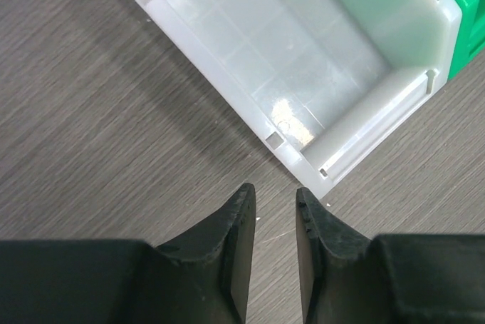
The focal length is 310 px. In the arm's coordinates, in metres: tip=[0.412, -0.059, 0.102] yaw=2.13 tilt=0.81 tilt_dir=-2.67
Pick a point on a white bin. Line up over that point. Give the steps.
White bin: pixel (322, 54)
Spot straight below the gripper: (265, 170)
Gap right in the picture ≈ 0.041 m
Gap up in the picture ≈ 0.086 m
Picture right, in the arm's axes = (cos(yaw), sin(yaw)) = (cos(2.13), sin(2.13)) = (-0.531, 0.848)
Picture up, in the arm's axes = (-sin(yaw), cos(yaw)) = (-0.848, -0.531)
Move = gap right × picture right + gap up × picture up = 0.041 × (-0.531, 0.848) + 0.086 × (-0.848, -0.531) = (-0.095, -0.011) m
Target = tip + move = (0.412, -0.059) + (-0.095, -0.011) = (0.317, -0.070) m
Length of the move = √((-0.095)² + (-0.011)²) = 0.096 m
Already lined up (within 0.02 m)? 0.096 ≥ 0.02, so no
